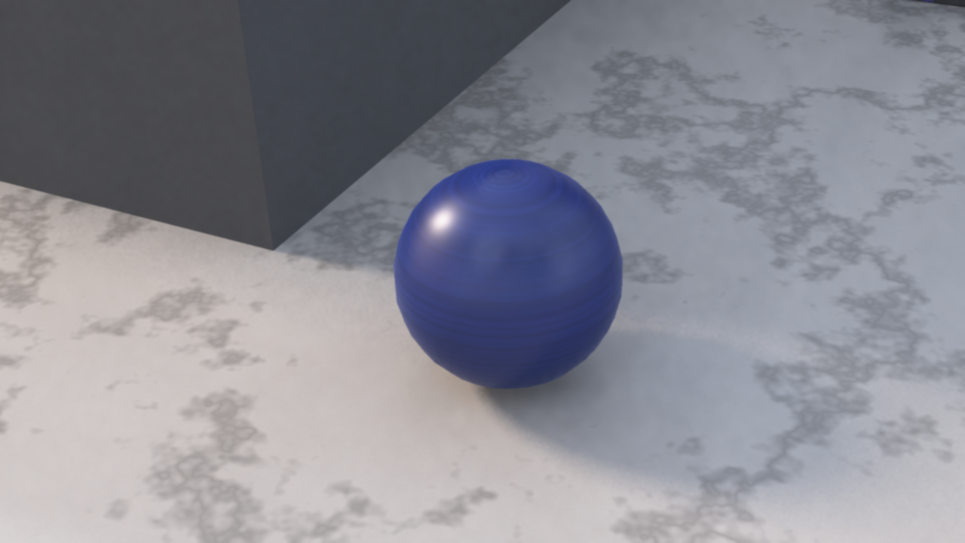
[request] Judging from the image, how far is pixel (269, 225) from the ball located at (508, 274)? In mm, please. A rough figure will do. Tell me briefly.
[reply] About 88 millimeters.
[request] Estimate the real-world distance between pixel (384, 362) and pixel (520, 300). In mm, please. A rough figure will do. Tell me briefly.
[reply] Approximately 46 millimeters.
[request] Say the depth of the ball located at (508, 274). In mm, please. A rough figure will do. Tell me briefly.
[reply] I'd estimate 233 millimeters.
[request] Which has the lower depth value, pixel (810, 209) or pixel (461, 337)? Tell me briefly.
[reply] Pixel (461, 337) is the nearer one.
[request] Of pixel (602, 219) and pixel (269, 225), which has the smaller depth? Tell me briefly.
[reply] Pixel (602, 219) is nearer.
